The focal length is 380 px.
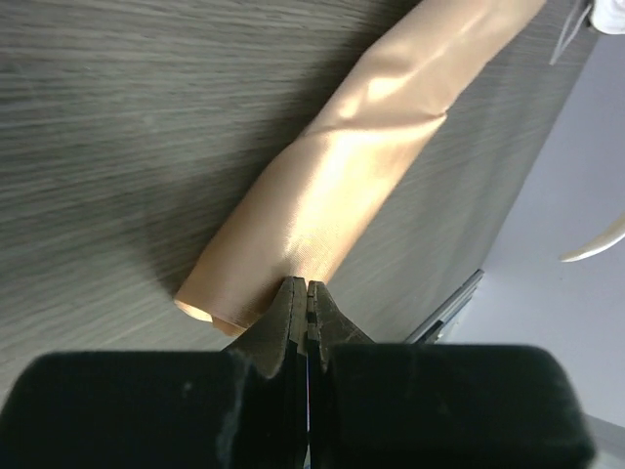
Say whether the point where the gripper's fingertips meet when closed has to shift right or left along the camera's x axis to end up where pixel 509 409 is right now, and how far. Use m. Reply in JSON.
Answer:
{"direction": "right", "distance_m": 0.019}

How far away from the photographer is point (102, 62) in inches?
3.88

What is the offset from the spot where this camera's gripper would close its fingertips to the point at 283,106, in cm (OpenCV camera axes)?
(-0.9, -7.1, 0.5)

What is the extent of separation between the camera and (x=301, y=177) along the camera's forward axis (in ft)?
0.47

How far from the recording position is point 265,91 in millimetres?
144

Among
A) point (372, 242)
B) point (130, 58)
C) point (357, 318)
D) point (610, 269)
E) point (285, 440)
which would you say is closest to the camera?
point (285, 440)

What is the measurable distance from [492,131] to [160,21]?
1.178 ft

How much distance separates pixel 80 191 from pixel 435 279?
0.47 metres

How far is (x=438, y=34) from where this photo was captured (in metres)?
0.16

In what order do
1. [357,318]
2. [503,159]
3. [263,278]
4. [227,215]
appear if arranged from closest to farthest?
[263,278], [227,215], [357,318], [503,159]

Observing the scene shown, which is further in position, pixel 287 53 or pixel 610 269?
pixel 610 269

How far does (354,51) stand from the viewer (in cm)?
16.9

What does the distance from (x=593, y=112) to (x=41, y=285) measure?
762 millimetres

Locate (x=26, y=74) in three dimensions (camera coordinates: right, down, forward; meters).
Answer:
(-0.067, -0.038, 0.088)

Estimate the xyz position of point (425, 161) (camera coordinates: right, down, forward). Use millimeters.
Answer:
(85, -57, 290)

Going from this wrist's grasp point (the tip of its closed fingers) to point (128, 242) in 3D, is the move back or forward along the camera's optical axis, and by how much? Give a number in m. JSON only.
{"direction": "back", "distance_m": 0.018}

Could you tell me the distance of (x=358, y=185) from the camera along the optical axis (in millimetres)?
158

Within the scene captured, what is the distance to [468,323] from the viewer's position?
894 mm

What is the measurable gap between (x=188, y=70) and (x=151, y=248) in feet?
0.21

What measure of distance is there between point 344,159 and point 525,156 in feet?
1.73

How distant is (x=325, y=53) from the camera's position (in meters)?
0.16

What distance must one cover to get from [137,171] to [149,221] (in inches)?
0.78

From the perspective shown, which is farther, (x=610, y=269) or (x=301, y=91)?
(x=610, y=269)

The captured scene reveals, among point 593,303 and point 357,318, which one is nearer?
point 357,318

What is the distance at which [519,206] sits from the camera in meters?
0.73

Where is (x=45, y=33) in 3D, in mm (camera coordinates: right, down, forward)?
(-62, -47, 87)

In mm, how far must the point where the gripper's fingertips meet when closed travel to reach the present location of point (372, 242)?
151
